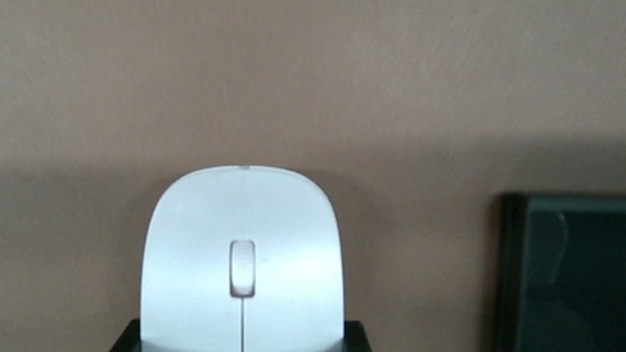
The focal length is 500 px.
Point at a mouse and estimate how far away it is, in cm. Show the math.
Position in the image: (242, 276)
Opposite edges: (142, 322), (342, 322)
Span in the image = 342 - 142 = 200 px
True span ≈ 5.7 cm
Depth = focal length · true span / span in the image = 500 · 5.7 / 200 = 14.2 cm
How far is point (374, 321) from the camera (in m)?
0.169
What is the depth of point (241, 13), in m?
0.157
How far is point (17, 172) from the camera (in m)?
0.160
